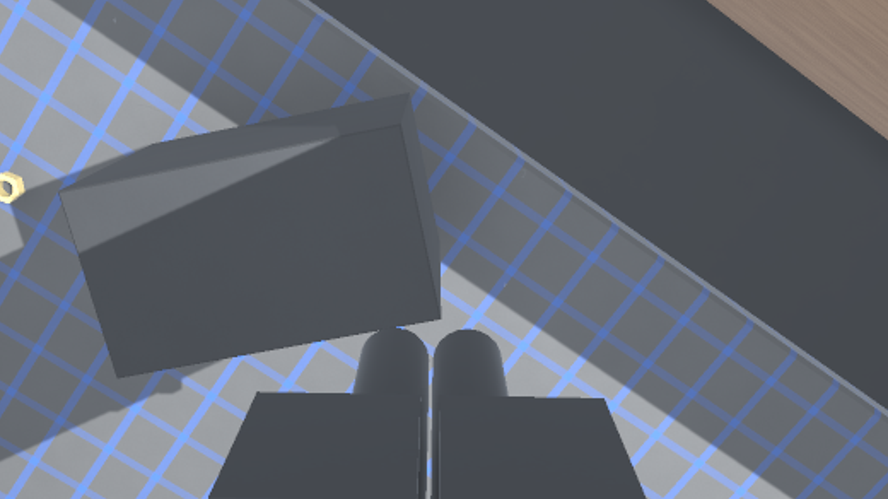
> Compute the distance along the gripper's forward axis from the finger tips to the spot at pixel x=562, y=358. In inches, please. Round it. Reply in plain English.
Depth-wise, along the approach, the spot at pixel x=562, y=358 lies in front of the fingers by 6 in.
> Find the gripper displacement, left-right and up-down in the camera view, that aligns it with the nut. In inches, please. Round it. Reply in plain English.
The planar move that aligns the end effector with the nut is 6 in to the left and 0 in up.
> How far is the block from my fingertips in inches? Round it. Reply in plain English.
From the fingertips, the distance to the block comes to 4 in.
